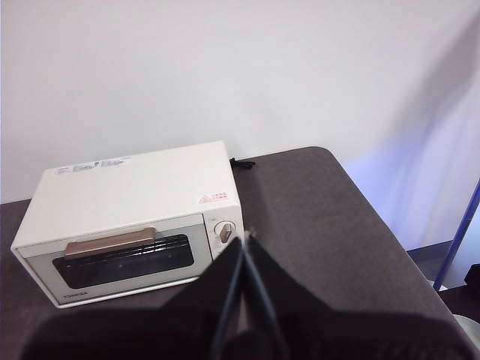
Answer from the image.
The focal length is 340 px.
<question>how wide the oven at 135,192 is? Reply in plain English.</question>
<answer>Something like 353 millimetres.</answer>
<question>Depth of the oven at 135,192 from the viewer? Reply in plain English.</question>
<answer>I'd estimate 593 millimetres.</answer>
